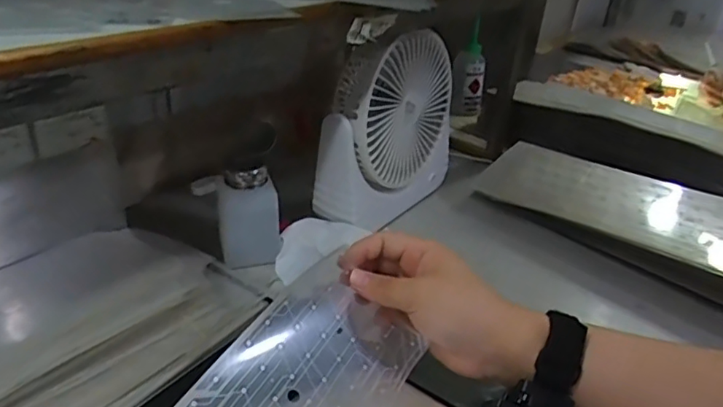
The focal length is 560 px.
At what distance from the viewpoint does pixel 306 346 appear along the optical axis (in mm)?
386

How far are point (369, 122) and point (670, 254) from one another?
313 mm

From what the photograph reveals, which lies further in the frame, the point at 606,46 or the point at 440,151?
the point at 606,46

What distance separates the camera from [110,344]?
0.396 metres

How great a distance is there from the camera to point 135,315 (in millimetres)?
406

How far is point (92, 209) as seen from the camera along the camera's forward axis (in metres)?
0.503

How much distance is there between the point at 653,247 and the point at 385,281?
30.0 cm

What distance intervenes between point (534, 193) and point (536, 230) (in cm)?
4.4

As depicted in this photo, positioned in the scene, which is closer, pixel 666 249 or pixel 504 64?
pixel 666 249

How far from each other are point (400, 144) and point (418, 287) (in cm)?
24.3

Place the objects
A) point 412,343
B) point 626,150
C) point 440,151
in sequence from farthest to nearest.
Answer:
point 626,150 → point 440,151 → point 412,343

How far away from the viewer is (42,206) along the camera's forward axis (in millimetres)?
464

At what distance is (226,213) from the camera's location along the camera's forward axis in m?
0.527

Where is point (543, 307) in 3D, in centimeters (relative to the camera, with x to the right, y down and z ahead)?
(18.7, 10.7, 57.6)

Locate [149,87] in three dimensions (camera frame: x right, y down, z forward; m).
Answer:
(-0.122, -0.067, 0.320)

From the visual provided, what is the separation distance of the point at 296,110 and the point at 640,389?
555mm

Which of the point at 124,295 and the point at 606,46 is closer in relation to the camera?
the point at 124,295

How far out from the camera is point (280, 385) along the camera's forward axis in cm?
36.4

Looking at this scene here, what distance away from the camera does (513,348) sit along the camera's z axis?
369 millimetres

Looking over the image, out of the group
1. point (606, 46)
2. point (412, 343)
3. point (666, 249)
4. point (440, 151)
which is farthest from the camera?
point (606, 46)

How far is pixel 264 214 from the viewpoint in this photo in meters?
0.531

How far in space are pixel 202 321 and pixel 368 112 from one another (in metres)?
0.239

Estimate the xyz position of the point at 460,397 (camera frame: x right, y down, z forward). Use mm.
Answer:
(74, 145, 417)
